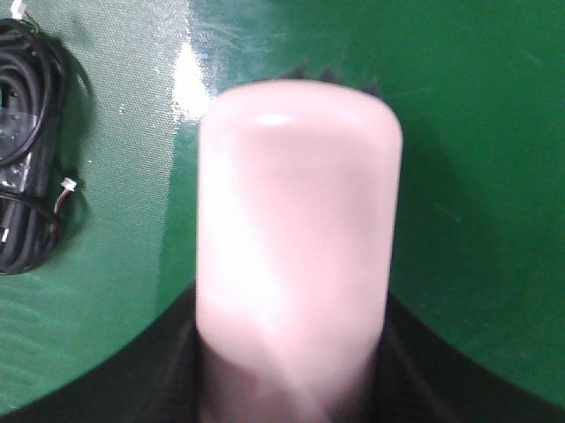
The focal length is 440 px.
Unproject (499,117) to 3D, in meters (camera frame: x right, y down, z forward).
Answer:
(0.093, -0.035, 0.190)

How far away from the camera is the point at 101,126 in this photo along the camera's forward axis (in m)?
0.206

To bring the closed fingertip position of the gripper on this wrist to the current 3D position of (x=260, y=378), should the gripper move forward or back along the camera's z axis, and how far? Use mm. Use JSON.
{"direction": "back", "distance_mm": 25}

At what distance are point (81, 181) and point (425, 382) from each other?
18.9cm

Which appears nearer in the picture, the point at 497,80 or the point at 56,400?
the point at 56,400

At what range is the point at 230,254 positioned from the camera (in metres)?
0.092

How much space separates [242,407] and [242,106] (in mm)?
66

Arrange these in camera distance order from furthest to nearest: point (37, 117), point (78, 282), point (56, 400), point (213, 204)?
point (78, 282) > point (37, 117) > point (213, 204) > point (56, 400)

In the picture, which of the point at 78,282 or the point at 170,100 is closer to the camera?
the point at 170,100

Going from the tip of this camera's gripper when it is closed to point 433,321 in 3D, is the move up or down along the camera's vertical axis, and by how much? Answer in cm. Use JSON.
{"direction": "down", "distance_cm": 3.1}

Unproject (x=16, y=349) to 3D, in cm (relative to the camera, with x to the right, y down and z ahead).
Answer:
(-14.6, 8.3, 24.0)

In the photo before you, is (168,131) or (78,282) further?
(78,282)

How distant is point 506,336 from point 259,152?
0.186m

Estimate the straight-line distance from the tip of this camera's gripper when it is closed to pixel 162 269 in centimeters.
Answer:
11.8

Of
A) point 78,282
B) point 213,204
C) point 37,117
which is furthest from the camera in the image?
point 78,282

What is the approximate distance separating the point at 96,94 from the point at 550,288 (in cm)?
22.9

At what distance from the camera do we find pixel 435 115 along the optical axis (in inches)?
7.55

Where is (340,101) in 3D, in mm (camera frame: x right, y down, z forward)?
(12, -20, 89)

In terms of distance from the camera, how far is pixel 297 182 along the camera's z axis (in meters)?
0.088

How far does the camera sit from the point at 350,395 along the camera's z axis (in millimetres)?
99

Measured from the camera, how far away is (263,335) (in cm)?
9.3

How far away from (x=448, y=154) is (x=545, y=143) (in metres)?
0.040

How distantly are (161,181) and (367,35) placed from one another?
0.115 meters

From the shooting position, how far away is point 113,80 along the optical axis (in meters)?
0.200

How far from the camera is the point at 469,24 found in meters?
0.183

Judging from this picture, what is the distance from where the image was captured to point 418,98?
19.1 cm

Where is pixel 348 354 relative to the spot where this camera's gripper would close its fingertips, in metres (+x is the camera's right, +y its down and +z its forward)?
(0.014, 0.005, -0.024)
